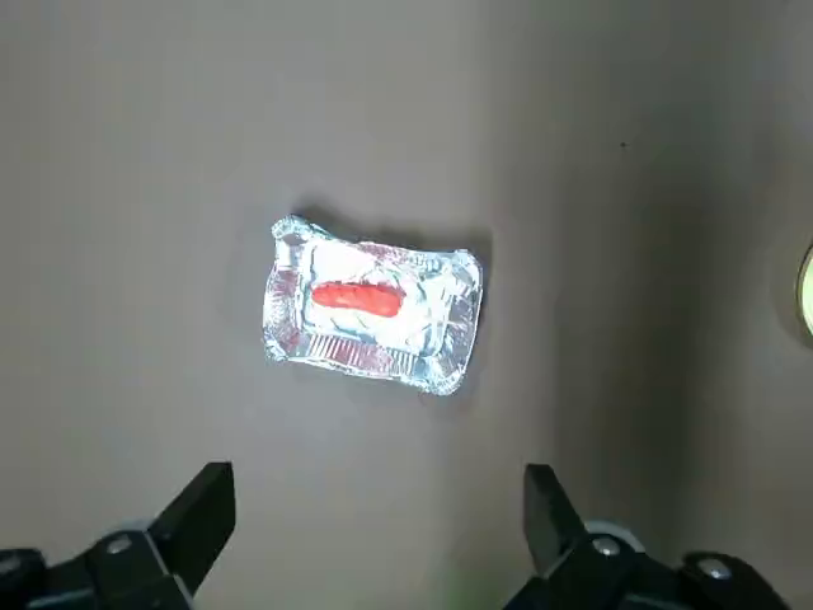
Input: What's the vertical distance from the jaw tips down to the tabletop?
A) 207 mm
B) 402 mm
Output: B) 402 mm
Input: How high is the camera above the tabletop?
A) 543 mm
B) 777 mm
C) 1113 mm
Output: A) 543 mm
